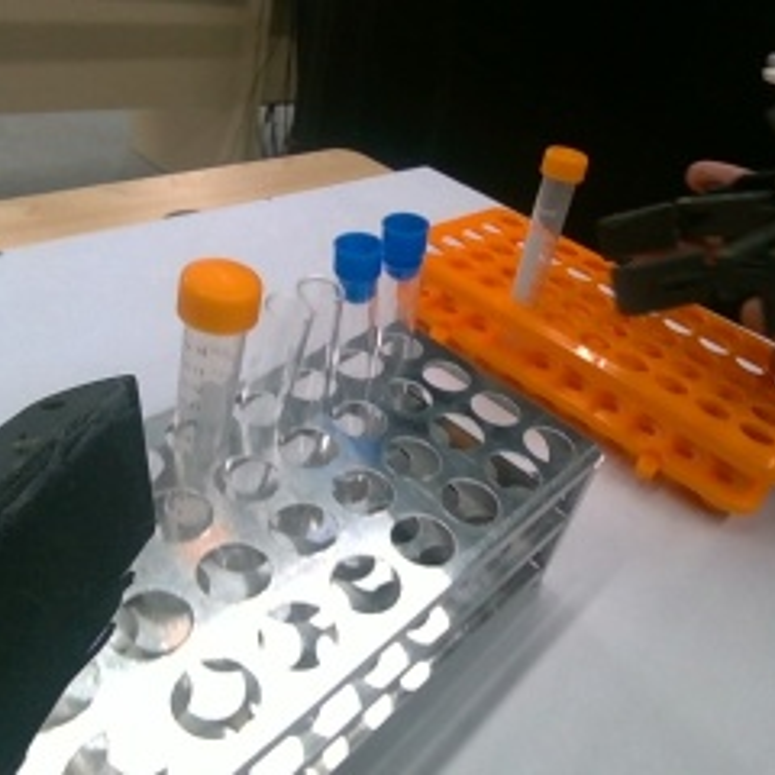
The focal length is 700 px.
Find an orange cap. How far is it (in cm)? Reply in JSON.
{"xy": [221, 285], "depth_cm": 17.5}
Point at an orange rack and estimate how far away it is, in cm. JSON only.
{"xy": [660, 379], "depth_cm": 35.6}
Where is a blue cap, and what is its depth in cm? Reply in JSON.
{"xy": [356, 247], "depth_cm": 22.6}
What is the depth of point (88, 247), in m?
0.421
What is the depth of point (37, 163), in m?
2.006
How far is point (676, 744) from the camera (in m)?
0.246
